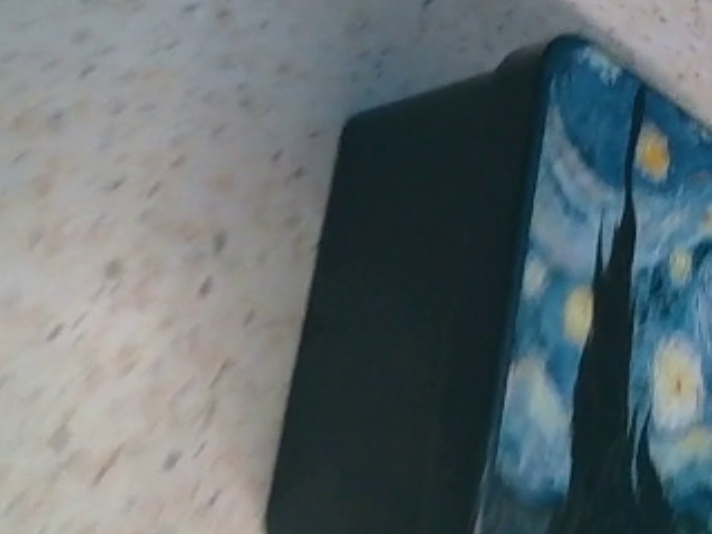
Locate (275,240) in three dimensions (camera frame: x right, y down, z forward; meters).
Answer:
(-0.020, -0.007, 0.224)

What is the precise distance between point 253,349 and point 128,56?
74mm

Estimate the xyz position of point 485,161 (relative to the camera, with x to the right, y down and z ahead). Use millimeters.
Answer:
(28, -22, 183)

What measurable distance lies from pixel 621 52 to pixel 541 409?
20.0 cm

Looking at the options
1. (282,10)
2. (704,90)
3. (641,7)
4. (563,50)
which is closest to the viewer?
(563,50)

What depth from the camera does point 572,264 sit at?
6.99 inches

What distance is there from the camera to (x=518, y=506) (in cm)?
16.4

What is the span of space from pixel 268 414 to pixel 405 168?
0.069m

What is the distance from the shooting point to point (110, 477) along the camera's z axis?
0.638 ft

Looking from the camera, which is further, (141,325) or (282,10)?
(282,10)

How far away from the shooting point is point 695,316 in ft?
0.672

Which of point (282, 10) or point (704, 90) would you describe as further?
point (704, 90)

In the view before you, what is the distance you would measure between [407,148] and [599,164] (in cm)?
4.8

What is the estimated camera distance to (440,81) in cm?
26.3

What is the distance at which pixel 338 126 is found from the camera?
239 millimetres

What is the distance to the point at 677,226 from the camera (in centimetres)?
20.2

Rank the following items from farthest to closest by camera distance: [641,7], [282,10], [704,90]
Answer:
1. [704,90]
2. [641,7]
3. [282,10]

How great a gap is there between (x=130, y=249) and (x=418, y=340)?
0.224ft

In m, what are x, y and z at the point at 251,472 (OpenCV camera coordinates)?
(-0.025, 0.050, 0.215)

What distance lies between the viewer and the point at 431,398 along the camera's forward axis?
0.176 m

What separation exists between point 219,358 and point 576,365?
8.6 cm

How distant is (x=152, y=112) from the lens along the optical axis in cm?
20.7

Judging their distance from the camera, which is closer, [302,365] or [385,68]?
[302,365]
